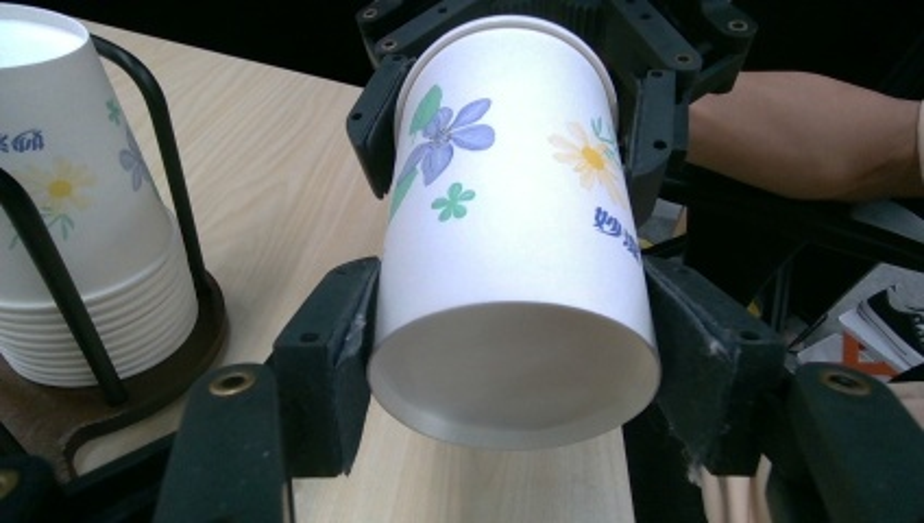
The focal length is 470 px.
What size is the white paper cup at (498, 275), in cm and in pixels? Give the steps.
Physical size ≈ 8.8 cm
Endpoints: (458, 29), (526, 446)
Size in the image = sqrt((526 - 458)^2 + (446 - 29)^2) = 423 px
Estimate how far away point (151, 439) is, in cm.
19.7
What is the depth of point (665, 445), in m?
0.283
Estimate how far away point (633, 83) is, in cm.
14.5
